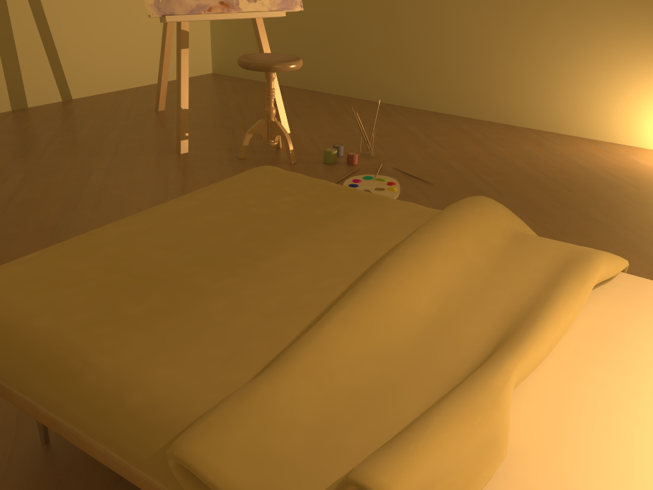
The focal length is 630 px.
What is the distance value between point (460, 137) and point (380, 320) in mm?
3130

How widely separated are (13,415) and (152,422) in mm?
800

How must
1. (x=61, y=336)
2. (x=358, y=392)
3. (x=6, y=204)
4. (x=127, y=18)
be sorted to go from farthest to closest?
(x=127, y=18) > (x=6, y=204) > (x=61, y=336) > (x=358, y=392)

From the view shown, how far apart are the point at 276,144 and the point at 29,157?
1354 mm

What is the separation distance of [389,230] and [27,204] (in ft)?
6.31

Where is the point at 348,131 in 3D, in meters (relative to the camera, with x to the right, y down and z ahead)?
(0.14, -0.75, 4.15)

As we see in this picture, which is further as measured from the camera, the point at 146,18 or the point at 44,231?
the point at 146,18

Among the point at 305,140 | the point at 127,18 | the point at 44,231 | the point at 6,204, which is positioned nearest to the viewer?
the point at 44,231

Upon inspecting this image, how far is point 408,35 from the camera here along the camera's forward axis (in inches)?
183

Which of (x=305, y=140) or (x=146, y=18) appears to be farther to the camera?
(x=146, y=18)

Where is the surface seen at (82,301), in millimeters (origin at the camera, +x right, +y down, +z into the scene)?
(-498, 114, 1285)

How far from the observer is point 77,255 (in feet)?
4.83

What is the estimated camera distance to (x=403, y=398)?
41.1 inches

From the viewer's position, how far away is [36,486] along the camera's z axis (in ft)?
4.55

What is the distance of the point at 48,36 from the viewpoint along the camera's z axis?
443 cm

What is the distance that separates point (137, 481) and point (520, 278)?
36.1 inches

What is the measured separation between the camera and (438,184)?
3262 millimetres

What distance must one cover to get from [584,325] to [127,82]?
15.0 feet

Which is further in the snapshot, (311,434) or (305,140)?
(305,140)

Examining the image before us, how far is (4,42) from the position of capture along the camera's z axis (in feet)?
13.7

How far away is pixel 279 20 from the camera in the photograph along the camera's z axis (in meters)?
5.25

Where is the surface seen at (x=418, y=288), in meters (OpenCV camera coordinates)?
(0.19, 0.09, 1.30)

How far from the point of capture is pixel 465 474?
0.87 meters
